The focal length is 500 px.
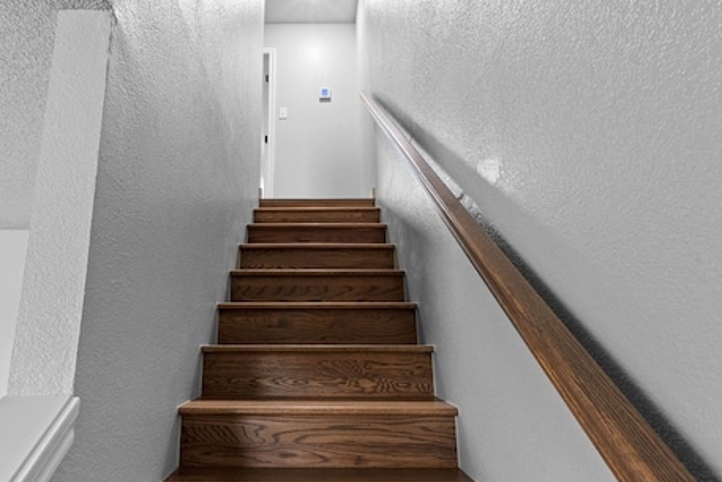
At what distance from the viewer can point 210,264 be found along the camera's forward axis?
1.92 metres

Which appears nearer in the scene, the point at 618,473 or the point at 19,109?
the point at 618,473

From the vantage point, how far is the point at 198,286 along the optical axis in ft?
5.59

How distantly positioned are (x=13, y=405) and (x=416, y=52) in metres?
1.80

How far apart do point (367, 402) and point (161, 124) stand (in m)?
1.04

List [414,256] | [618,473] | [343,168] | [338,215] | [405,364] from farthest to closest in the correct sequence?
[343,168] → [338,215] → [414,256] → [405,364] → [618,473]

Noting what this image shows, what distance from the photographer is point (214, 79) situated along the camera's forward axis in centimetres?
198

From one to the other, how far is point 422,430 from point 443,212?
0.67m

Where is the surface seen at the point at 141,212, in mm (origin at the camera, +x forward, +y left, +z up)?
(1142, 521, 68)

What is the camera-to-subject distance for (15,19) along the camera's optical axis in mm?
976

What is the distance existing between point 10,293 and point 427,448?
1.82 metres

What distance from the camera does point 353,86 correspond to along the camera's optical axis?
482 cm

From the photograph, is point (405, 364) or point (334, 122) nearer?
point (405, 364)

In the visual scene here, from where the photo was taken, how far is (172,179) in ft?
4.59

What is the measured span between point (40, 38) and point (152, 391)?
2.83 feet

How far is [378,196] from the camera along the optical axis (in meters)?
3.34

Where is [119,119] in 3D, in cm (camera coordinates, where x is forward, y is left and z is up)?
(101, 51, 26)

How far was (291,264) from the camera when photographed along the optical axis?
102 inches

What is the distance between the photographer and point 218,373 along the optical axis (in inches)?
66.9

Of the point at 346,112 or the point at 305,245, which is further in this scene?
the point at 346,112

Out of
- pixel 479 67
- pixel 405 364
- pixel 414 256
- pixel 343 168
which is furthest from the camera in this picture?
pixel 343 168

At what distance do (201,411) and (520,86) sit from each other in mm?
1180

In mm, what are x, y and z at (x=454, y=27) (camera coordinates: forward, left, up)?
(1487, -265, 620)
